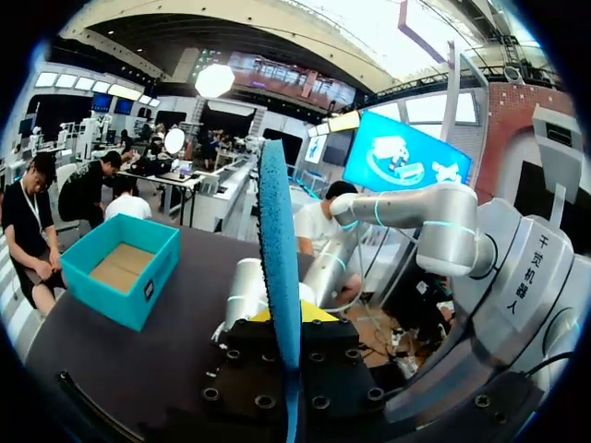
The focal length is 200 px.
If I'm looking through this camera, how far away is the dark table at column 175, row 341, in m? Roughly is fine.
0.4 m
What depth would a depth sensor at the camera report for the point at column 193, row 362, in m? Roughly is fine.
0.3 m
How far from the camera would you say the point at column 202, row 302 is?
Options: 0.1 m | 0.5 m | 0.2 m | 1.2 m
0.5 m
